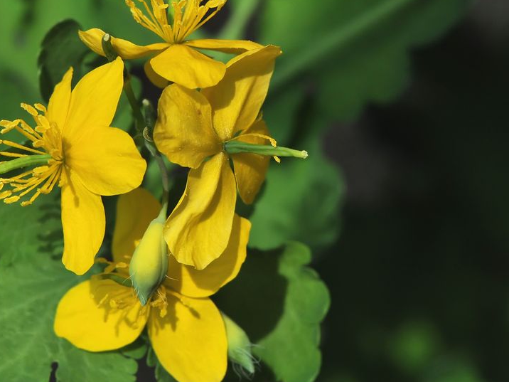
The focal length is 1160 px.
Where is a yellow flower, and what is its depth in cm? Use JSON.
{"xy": [207, 153], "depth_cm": 12.2}
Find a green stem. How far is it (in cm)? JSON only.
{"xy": [156, 154], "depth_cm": 12.5}
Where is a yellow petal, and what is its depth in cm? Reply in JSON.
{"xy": [203, 214], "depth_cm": 12.2}
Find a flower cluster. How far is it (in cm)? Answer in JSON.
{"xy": [143, 224], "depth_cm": 13.2}
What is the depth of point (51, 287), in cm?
14.0
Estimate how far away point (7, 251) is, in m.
0.139
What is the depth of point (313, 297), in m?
0.140
